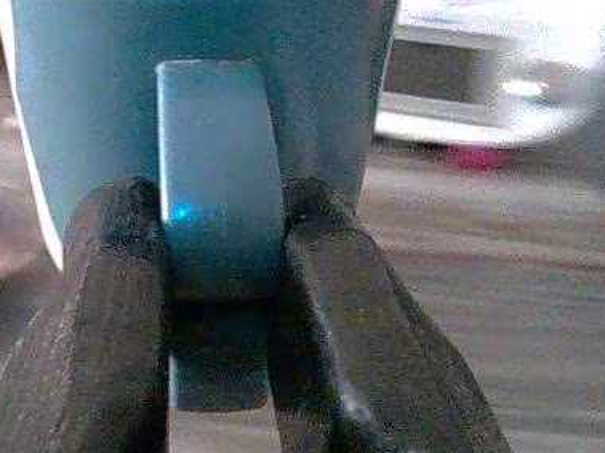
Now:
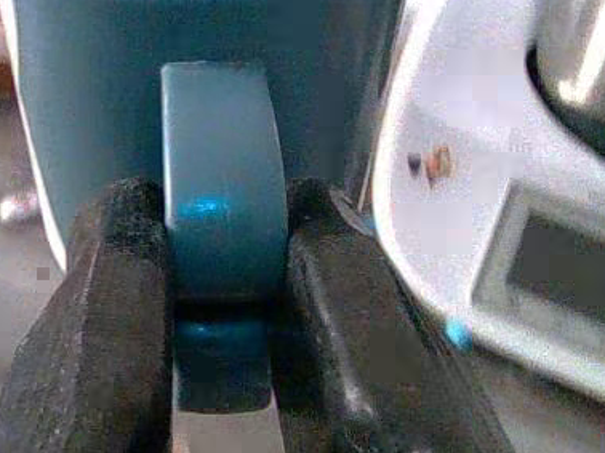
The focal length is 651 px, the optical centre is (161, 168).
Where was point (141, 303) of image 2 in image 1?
on the gripper
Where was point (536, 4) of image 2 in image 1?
out of view
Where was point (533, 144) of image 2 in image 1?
hidden
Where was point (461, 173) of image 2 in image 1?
hidden
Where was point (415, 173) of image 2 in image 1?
hidden
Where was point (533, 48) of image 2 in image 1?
out of view
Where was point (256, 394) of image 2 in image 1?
on the gripper
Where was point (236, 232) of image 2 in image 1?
moved
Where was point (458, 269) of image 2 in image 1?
hidden
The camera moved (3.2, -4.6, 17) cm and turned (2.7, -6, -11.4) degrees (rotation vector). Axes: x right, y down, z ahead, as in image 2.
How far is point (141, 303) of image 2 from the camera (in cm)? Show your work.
Match in image 1: it moves with the camera, so can't triangulate
Depth by eye ≈ 6.6 cm
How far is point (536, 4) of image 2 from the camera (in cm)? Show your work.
Match in image 1: out of view, so can't triangulate
Depth by eye ≈ 43.8 cm
